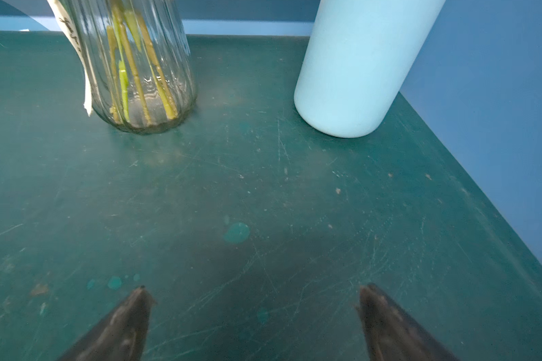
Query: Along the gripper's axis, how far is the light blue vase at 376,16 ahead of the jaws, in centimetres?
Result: It's 14.3cm.
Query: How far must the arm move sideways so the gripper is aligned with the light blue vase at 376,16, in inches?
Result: I'd say 3.5in to the right.
